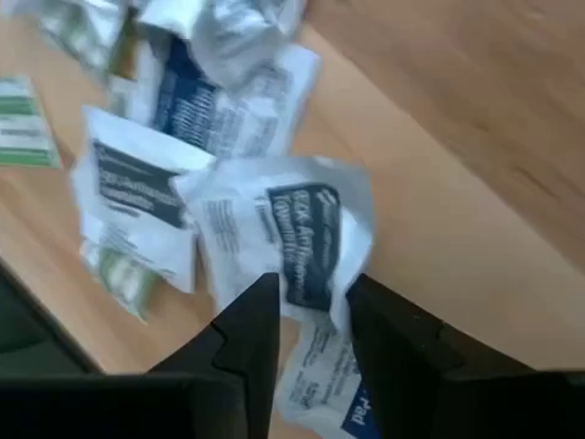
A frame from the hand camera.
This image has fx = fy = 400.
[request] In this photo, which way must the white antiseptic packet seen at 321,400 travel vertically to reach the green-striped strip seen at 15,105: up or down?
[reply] up
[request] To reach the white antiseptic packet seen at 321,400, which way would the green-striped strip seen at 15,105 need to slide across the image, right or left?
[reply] right
